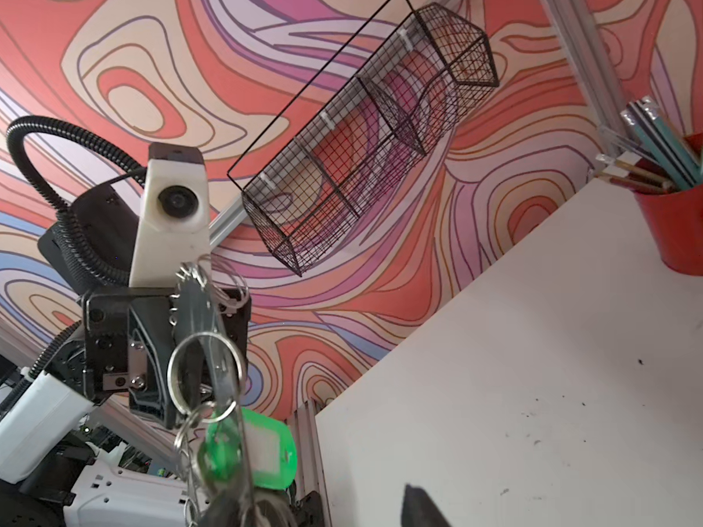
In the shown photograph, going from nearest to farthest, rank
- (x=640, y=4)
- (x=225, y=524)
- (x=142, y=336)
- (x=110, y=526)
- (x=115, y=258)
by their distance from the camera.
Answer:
(x=225, y=524) → (x=142, y=336) → (x=115, y=258) → (x=110, y=526) → (x=640, y=4)

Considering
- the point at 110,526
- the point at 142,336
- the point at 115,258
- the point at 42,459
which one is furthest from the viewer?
the point at 110,526

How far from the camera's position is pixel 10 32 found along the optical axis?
0.513 metres

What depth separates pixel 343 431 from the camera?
66.9 cm

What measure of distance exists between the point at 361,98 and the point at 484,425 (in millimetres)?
475

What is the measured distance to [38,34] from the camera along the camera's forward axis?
0.522m

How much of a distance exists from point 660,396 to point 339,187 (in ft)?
1.533

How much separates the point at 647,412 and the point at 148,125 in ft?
2.359

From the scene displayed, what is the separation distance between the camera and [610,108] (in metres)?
0.713

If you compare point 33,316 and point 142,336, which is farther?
point 33,316

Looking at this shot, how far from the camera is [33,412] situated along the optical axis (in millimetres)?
318

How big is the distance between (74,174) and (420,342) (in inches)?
24.77

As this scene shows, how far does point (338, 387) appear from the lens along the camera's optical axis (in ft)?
2.640

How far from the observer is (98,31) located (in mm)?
537

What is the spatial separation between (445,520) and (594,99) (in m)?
0.802

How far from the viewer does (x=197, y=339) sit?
0.168 m

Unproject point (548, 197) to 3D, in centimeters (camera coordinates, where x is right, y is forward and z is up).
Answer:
(35.8, 76.5, 11.2)

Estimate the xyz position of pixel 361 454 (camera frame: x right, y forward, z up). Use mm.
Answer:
(12, 605, -284)

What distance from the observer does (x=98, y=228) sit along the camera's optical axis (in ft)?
0.874

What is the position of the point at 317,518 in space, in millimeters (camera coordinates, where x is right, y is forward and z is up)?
(-54, 560, -358)

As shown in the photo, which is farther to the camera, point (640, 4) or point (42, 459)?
point (640, 4)

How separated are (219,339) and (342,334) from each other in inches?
24.67

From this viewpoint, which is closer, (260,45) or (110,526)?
(110,526)
